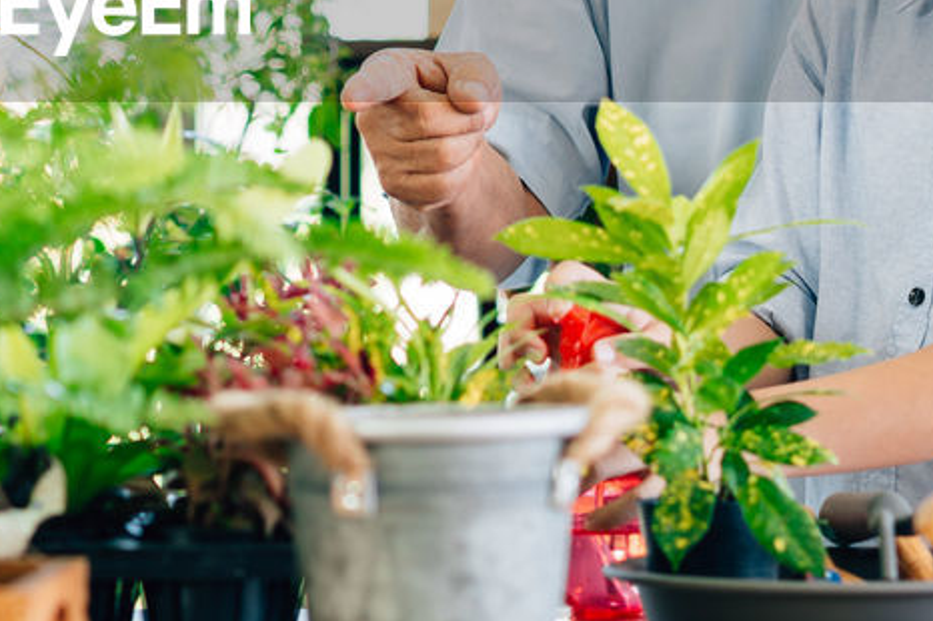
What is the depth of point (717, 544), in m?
1.246
